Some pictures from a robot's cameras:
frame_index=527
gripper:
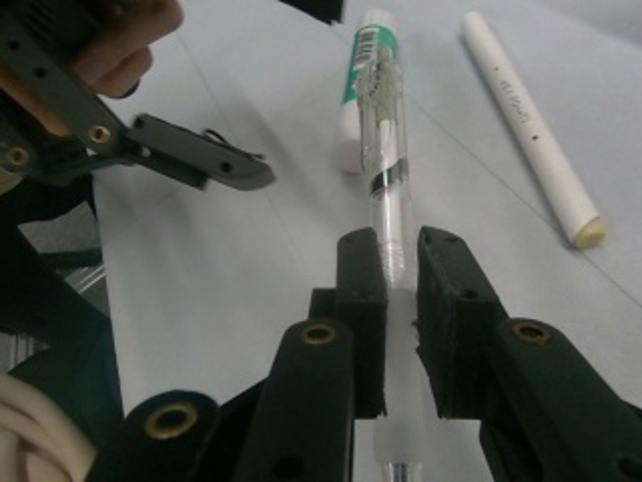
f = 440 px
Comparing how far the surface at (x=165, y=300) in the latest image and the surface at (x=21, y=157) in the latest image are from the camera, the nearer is the surface at (x=21, y=157) in the latest image.
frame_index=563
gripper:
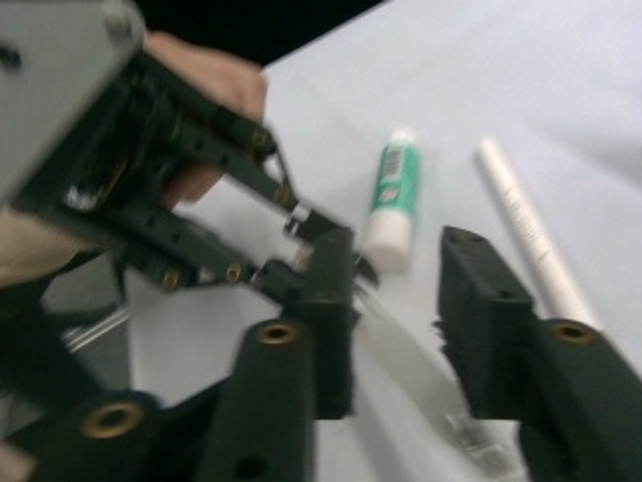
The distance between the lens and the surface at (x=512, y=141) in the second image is 0.264m.
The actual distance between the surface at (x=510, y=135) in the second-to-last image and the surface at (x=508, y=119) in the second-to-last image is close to 0.007m.
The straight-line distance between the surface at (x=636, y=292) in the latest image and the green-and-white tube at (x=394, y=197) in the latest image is 0.122m.
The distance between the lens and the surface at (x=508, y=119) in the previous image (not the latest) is 0.186m.
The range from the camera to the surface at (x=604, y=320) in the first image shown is 0.138m.
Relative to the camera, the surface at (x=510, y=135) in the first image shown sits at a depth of 0.189m.
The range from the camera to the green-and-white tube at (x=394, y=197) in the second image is 0.237m.
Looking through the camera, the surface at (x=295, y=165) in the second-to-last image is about 0.240m away.
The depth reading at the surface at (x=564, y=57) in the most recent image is 0.298m.
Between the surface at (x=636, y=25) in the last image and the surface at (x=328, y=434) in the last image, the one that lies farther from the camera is the surface at (x=636, y=25) in the last image.
